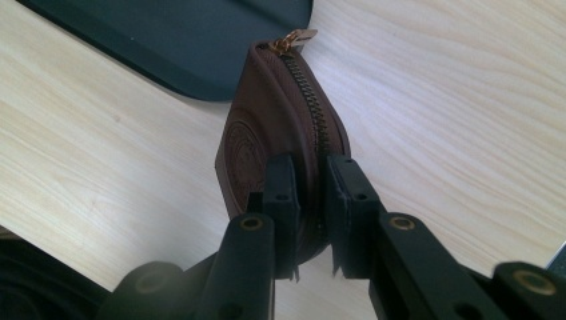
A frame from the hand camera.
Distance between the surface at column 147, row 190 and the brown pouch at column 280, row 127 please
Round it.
My estimate is 7 inches.
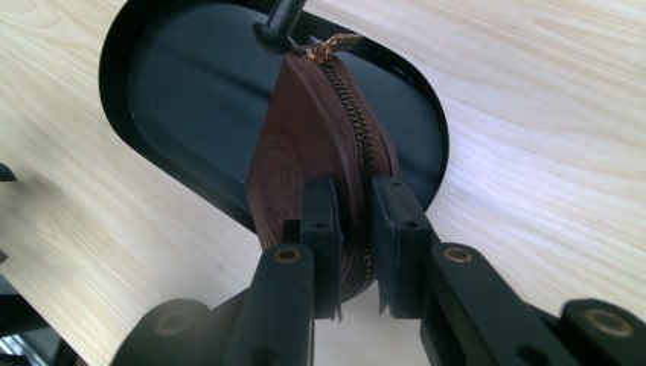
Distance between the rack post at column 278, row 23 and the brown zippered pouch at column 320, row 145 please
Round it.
My estimate is 3 inches.
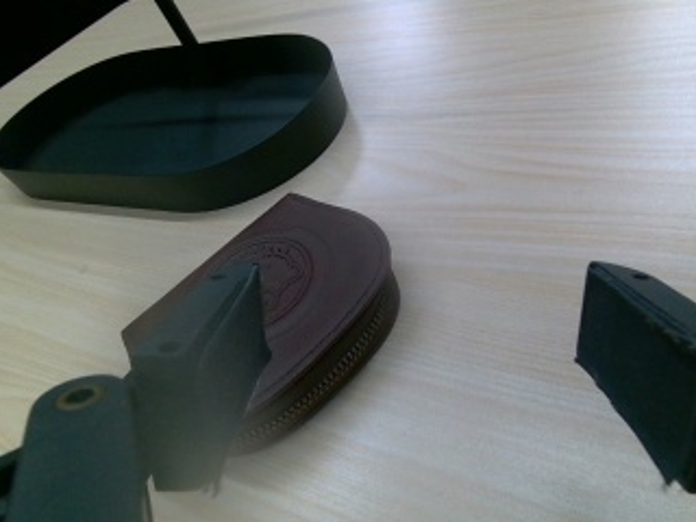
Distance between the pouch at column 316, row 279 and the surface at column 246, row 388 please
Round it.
My estimate is 4 inches.
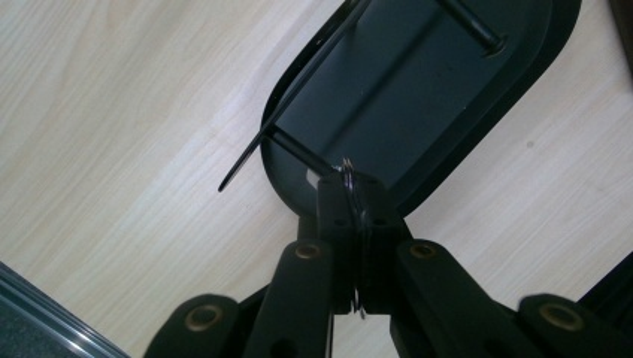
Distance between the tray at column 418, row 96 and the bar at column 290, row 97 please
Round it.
My estimate is 4 inches.
